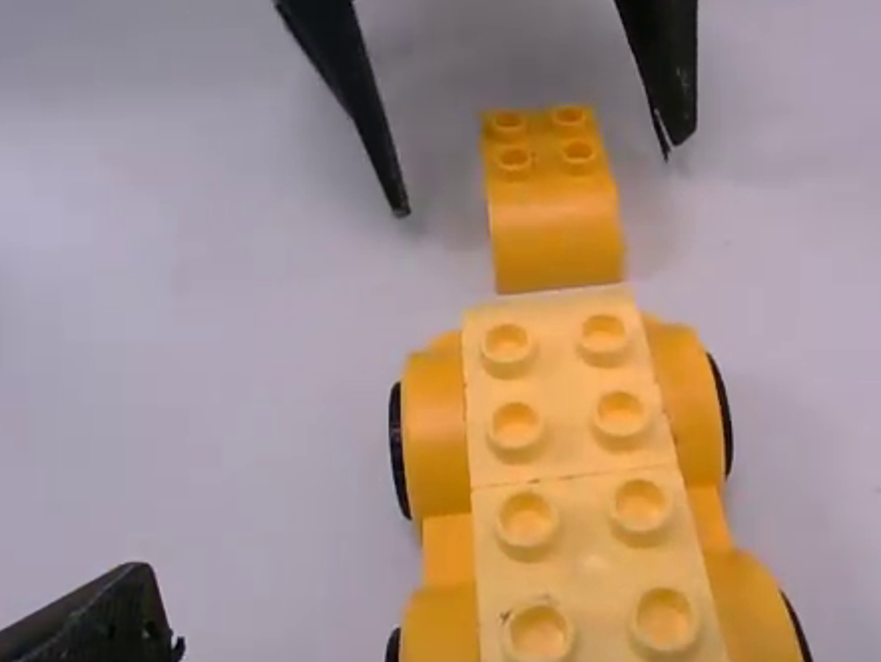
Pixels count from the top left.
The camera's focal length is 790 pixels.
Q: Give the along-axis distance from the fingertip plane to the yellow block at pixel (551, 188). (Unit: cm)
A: 11.7 cm
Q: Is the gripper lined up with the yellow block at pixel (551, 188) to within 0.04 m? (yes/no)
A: yes
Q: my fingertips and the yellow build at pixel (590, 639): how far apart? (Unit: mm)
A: 11 mm
